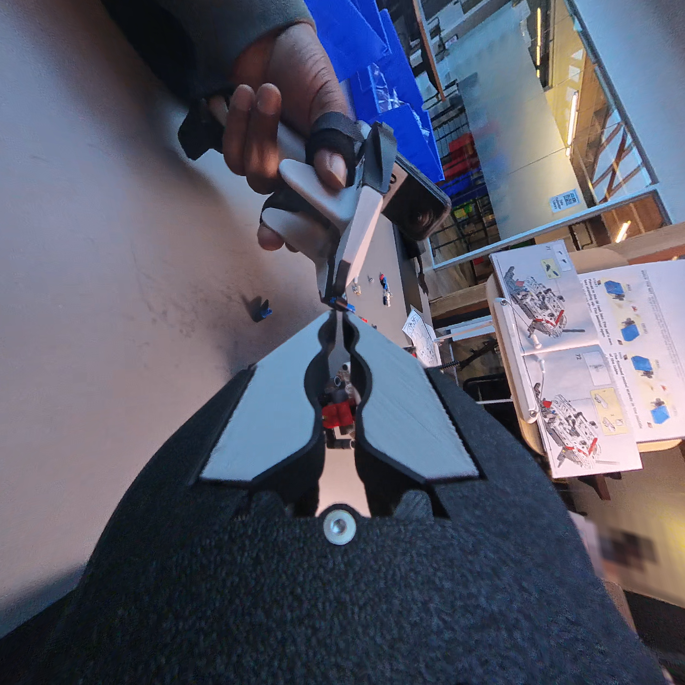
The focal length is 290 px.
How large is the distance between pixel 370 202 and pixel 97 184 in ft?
0.50

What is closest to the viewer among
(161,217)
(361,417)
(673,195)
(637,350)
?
(361,417)

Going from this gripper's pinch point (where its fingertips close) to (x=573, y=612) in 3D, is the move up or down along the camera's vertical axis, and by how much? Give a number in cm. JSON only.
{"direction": "down", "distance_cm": 5.5}

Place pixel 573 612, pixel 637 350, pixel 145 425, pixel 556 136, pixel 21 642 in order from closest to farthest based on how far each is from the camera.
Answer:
1. pixel 573 612
2. pixel 21 642
3. pixel 145 425
4. pixel 637 350
5. pixel 556 136

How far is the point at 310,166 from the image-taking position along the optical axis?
16.6 cm

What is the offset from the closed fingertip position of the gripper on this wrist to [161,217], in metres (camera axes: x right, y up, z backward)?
(-0.119, 0.068, -0.036)

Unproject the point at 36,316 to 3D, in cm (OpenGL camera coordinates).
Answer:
(-13.7, 1.1, -12.8)

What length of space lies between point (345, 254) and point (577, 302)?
0.52 meters

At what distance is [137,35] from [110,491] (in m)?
0.29

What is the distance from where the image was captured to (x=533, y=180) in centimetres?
376.0

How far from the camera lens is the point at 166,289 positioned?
181mm

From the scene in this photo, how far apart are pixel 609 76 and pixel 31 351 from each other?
5524 millimetres

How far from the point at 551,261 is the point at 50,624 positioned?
2.204 ft

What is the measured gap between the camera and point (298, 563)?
1.85 inches

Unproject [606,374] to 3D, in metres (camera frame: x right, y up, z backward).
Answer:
(0.422, -0.051, -0.460)

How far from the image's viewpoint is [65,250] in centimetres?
14.2

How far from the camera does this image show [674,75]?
9.927 feet

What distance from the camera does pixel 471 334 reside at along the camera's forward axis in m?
2.95

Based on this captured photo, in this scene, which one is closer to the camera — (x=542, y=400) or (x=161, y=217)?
(x=161, y=217)

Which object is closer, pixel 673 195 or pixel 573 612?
pixel 573 612

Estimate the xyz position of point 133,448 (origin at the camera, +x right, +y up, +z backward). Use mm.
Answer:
(-107, -54, -147)

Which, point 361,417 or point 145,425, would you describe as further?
point 145,425

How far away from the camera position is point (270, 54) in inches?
7.17

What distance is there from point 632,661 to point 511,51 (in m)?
6.44

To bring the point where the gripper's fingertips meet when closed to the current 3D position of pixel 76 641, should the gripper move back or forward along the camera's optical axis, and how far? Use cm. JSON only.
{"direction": "back", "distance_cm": 11.1}

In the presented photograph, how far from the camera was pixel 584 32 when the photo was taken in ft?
11.75

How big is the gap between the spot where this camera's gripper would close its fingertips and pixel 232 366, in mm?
102
